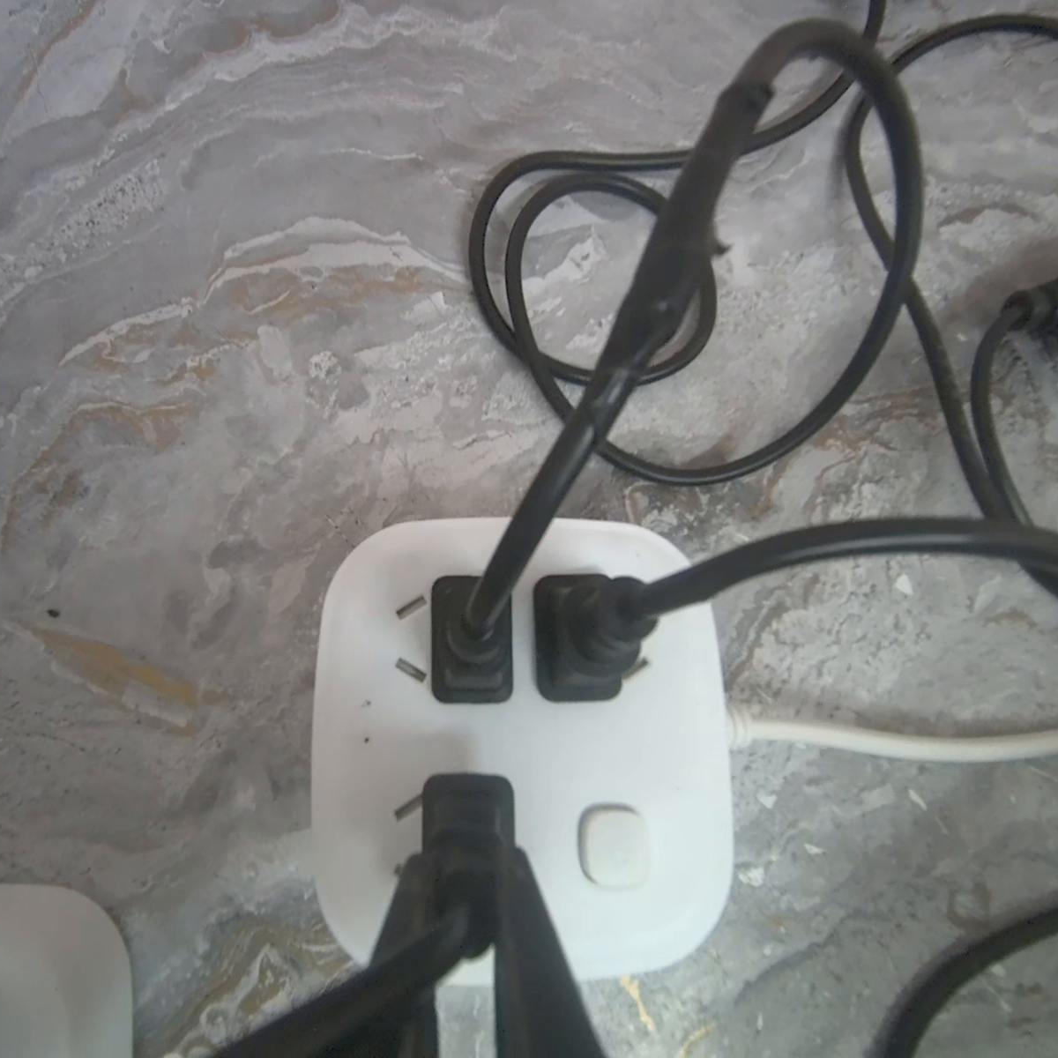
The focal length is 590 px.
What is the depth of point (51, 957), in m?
0.122
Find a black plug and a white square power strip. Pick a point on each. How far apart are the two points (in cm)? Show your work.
Black plug: pixel (590, 633), depth ≈ 11.4 cm
White square power strip: pixel (614, 769), depth ≈ 13.1 cm
Difference across the image ≈ 3.2 cm
Depth difference = 13.1 − 11.4 = 1.7 cm
Distance = √(difference across the image² + depth difference²) = √(3.2² + 1.7²) = 3.6 cm
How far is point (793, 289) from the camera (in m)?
0.194
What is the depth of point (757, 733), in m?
0.167
